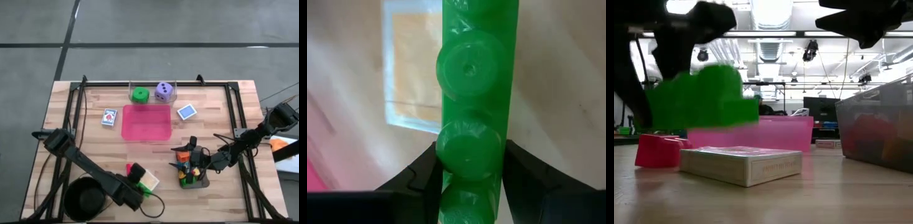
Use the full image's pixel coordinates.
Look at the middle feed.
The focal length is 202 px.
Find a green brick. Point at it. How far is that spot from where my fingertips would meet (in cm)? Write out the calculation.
Where the fingertips would meet: pixel (472, 149), depth ≈ 11.0 cm
Green brick: pixel (472, 106), depth ≈ 8.1 cm
Forward = object depth - fingertip depth = 8.1 - 11.0 = -2.9 cm
Right of the fingertips ≈ -0.3 cm
Down from the fingertips ≈ -2.2 cm
Straight-line distance = sqrt(forward^2 + right^2 + down^2) = sqrt((-2.9)^2 + (-0.3)^2 + (-2.2)^2) = 3.7 cm
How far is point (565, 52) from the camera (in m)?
0.12
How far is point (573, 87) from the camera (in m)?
0.12
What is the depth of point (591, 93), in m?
0.12
